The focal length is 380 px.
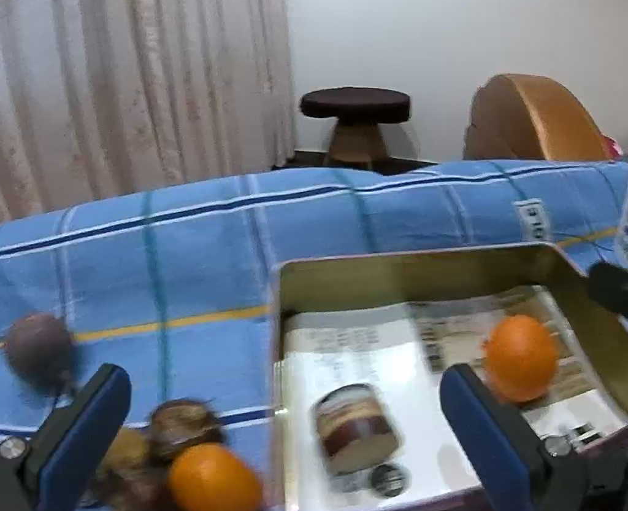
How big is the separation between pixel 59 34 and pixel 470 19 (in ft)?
7.073

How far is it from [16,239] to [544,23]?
2.644 metres

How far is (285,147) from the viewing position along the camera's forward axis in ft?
7.831

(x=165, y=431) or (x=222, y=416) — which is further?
(x=222, y=416)

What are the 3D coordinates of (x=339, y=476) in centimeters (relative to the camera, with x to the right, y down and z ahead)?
(1.4, 10.3, 15.4)

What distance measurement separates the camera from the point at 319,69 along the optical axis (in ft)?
7.394

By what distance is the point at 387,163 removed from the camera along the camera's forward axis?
2136 millimetres

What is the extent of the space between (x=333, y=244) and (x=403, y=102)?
5.817 feet

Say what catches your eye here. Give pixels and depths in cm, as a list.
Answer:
- blue checked cloth (172, 257): 25.1 cm
- dark round fruit (39, 347): 17.5 cm

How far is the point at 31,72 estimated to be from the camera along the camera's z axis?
2.431ft

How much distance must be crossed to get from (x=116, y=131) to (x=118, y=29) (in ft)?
1.163

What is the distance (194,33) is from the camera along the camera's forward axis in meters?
1.346

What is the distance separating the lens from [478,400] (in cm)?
8.9

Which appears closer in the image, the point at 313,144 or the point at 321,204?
the point at 321,204

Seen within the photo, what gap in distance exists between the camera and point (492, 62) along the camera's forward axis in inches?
76.25

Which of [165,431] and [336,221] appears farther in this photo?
[336,221]

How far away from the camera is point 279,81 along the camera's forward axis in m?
2.153

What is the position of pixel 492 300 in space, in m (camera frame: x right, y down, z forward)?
(0.131, 0.032, 0.252)
